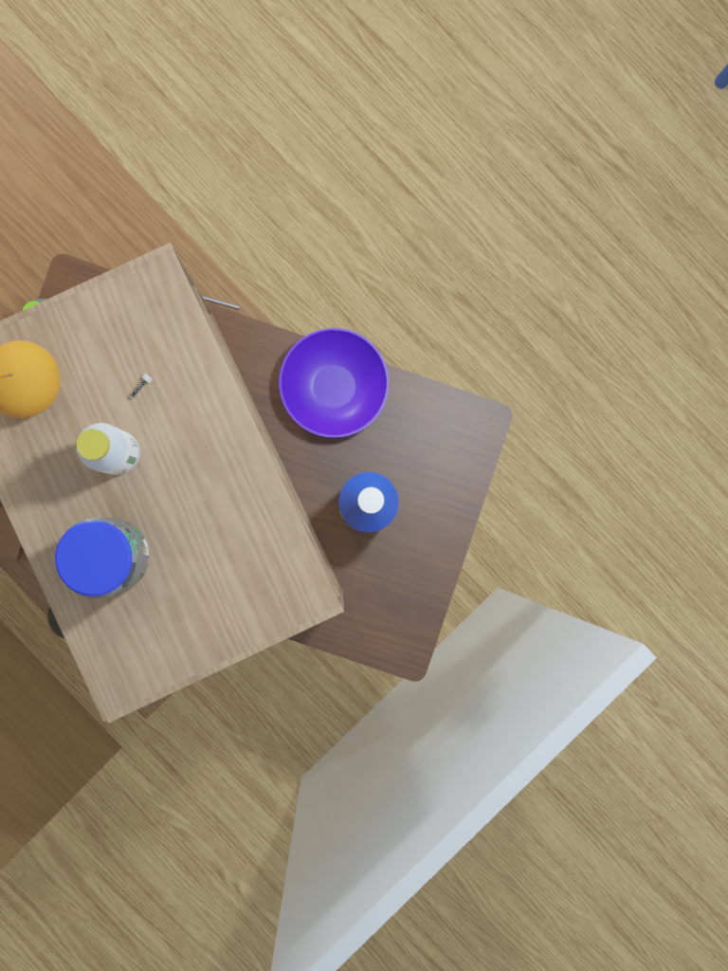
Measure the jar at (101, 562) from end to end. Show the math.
Physical span ≈ 7.9 cm
Endpoints: (101, 518), (101, 597)
Apparent span = 597 - 518 = 79 px
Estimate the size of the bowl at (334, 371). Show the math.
Physical span ≈ 15.0 cm
Endpoints: (334, 328), (334, 436)
Apparent span = 436 - 328 = 108 px
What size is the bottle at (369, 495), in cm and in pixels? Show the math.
Physical span ≈ 7.4 cm
Endpoints: (369, 472), (369, 531)
Apparent span = 531 - 472 = 59 px
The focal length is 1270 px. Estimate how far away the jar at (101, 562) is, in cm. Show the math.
Depth = focal length · physical span / apparent span = 1270 · 7.9 / 79 = 127.0 cm
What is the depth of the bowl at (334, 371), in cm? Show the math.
Depth = focal length · physical span / apparent span = 1270 · 15.0 / 108 = 176.4 cm
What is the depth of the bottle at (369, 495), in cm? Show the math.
Depth = focal length · physical span / apparent span = 1270 · 7.4 / 59 = 159.3 cm
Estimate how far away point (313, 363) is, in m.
1.79
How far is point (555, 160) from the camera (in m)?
2.53
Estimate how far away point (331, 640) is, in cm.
178.6
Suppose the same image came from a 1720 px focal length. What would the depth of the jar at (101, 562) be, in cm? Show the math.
Depth = focal length · physical span / apparent span = 1720 · 7.9 / 79 = 172.0 cm
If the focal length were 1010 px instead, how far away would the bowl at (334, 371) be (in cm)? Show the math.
Depth = focal length · physical span / apparent span = 1010 · 15.0 / 108 = 140.3 cm
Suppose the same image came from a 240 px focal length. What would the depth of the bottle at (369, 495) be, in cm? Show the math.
Depth = focal length · physical span / apparent span = 240 · 7.4 / 59 = 30.1 cm
